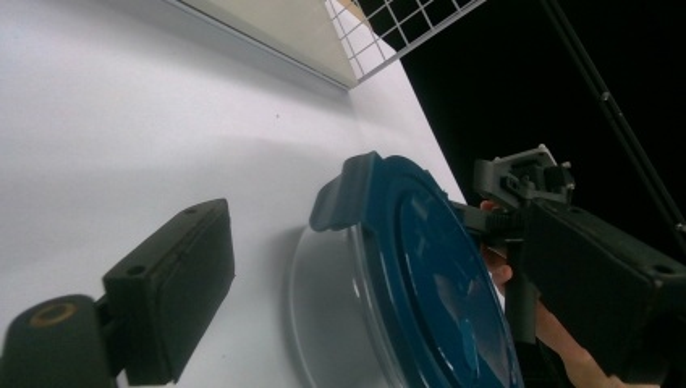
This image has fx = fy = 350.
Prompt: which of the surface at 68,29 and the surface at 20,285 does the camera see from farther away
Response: The surface at 68,29 is the farther one.

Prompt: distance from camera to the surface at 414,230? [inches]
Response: About 6.4 inches.

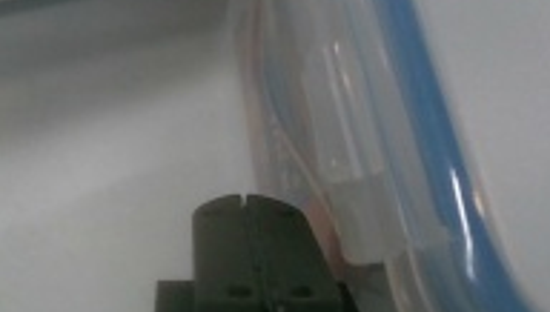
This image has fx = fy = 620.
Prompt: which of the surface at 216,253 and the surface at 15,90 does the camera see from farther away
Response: The surface at 15,90 is the farther one.

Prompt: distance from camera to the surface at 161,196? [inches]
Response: About 5.3 inches.

